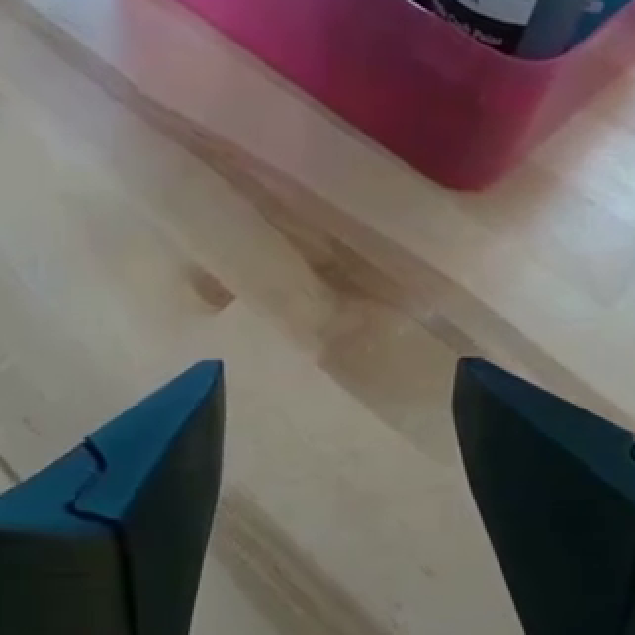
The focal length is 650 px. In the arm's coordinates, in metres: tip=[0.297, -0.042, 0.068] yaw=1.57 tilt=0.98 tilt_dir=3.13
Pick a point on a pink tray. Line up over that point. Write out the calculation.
Pink tray: at (457, 105)
Going straight down, the gripper lands at: (329, 522)
Gap right in the image ≈ 0.047 m
Gap up in the image ≈ 0.127 m
Image right, in the arm's axes = (cos(yaw), sin(yaw)) = (cos(1.57), sin(1.57)) = (0.001, 1.000)
Image up, in the arm's axes = (-sin(yaw), cos(yaw)) = (-1.000, 0.001)
Move = gap right × image right + gap up × image up = 0.047 × (0.001, 1.000) + 0.127 × (-1.000, 0.001) = (-0.127, 0.047) m
Goal = tip + move = (0.297, -0.042) + (-0.127, 0.047) = (0.170, 0.005) m
Distance to move = √((-0.127)² + 0.047²) = 0.135 m
Lined up before the move (within 0.02 m)? 0.135 ≥ 0.02, so no
